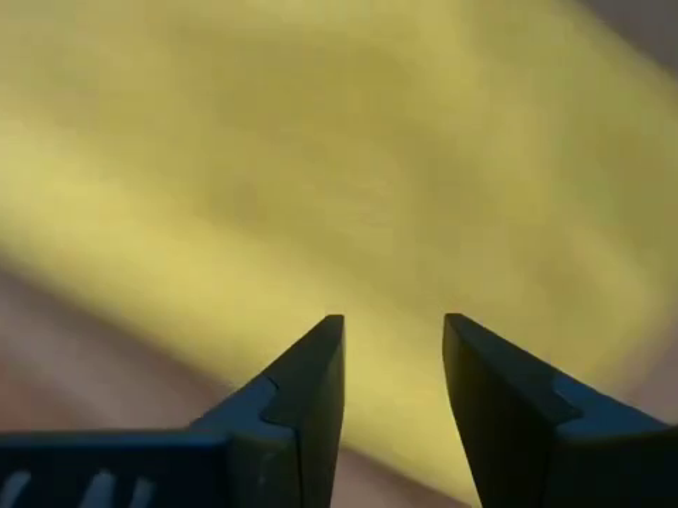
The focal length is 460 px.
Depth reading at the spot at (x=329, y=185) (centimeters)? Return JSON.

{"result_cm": 14.0}

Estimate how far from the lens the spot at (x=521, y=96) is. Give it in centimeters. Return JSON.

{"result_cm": 13.7}

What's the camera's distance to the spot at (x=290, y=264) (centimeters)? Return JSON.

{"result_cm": 14.5}

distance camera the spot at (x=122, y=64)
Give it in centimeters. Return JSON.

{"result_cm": 13.1}

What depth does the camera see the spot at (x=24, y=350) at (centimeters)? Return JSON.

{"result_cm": 14.7}

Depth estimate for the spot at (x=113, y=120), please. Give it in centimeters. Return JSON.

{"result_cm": 13.4}

